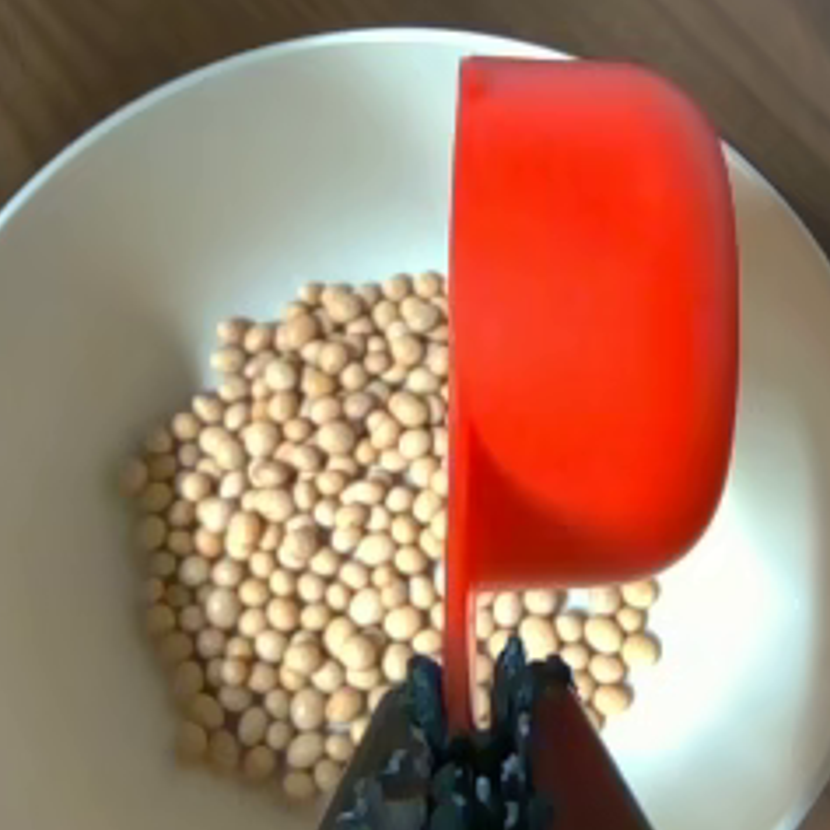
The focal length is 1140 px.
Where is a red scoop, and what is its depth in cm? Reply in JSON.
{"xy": [586, 316], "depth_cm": 9.5}
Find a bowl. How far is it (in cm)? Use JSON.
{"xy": [19, 499], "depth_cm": 21.7}
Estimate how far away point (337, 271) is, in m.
0.258
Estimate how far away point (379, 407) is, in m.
0.246
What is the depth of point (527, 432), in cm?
9.5
